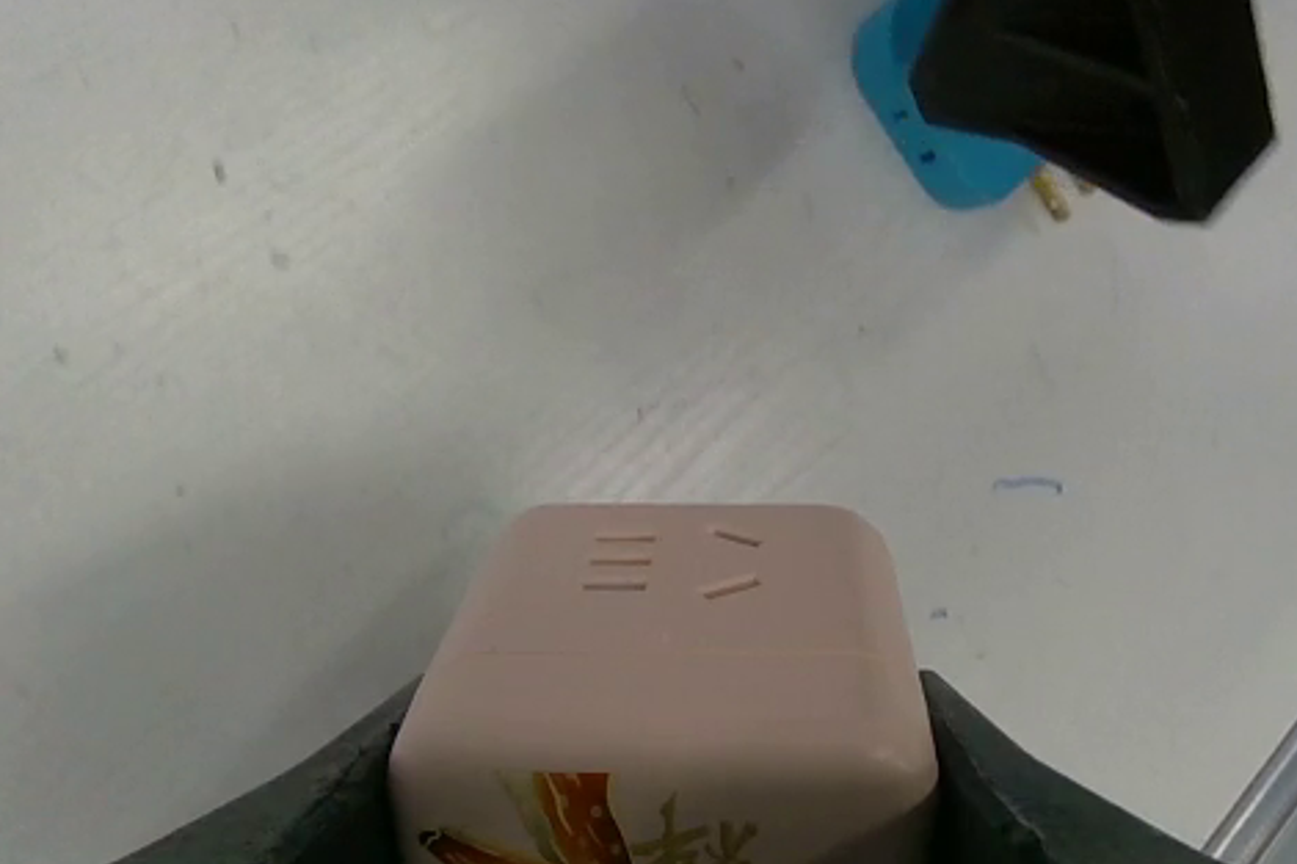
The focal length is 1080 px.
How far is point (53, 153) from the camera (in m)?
0.190
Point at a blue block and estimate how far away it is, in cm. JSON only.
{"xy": [961, 167], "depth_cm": 26.1}
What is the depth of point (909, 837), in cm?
10.7
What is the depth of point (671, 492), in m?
0.246
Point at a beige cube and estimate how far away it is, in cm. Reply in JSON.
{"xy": [660, 774], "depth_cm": 10.3}
